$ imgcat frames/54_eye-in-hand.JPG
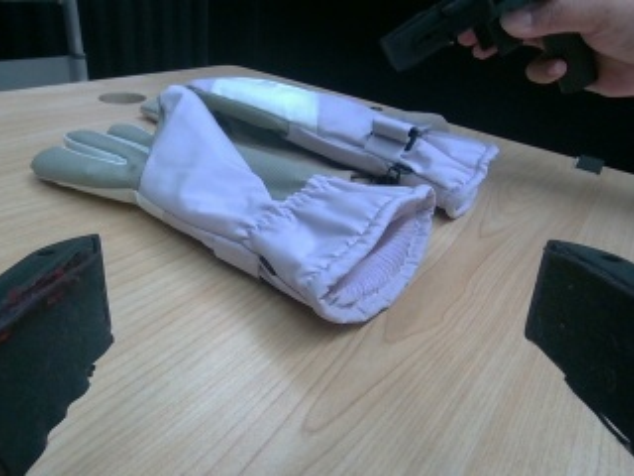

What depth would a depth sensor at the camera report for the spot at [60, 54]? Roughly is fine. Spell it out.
One thousand three hundred seventy millimetres

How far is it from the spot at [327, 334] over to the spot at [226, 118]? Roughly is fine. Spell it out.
Two hundred twenty-two millimetres

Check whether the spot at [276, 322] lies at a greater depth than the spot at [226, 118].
No

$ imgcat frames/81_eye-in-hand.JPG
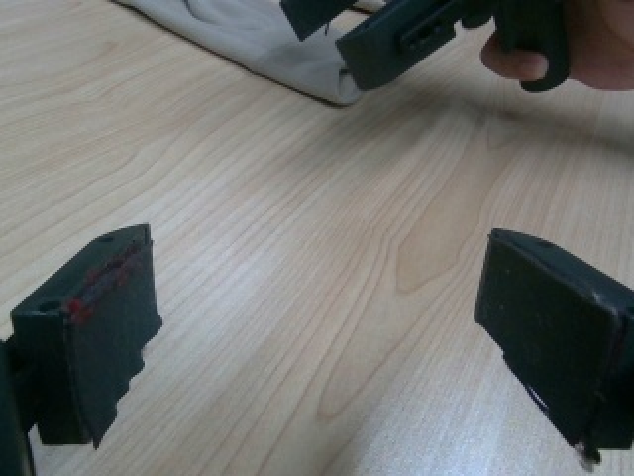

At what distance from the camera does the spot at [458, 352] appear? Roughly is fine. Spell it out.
One hundred fifty-two millimetres

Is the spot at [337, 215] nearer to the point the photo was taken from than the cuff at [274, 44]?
Yes

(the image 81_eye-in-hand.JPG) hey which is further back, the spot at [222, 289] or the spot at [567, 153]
The spot at [567, 153]

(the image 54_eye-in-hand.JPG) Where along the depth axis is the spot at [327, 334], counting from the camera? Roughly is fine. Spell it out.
One hundred eighty-eight millimetres

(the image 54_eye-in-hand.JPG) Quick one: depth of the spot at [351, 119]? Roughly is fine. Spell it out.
Three hundred thirteen millimetres

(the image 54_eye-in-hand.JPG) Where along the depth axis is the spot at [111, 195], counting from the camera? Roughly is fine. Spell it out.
Two hundred forty-five millimetres

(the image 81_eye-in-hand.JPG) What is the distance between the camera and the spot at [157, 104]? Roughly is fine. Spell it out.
Two hundred eighteen millimetres

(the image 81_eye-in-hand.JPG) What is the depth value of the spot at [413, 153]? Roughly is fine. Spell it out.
Two hundred thirty-one millimetres

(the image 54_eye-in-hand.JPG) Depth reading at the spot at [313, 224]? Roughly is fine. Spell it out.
Two hundred one millimetres

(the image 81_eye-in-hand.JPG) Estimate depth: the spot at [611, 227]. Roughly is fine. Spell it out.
Two hundred twenty millimetres

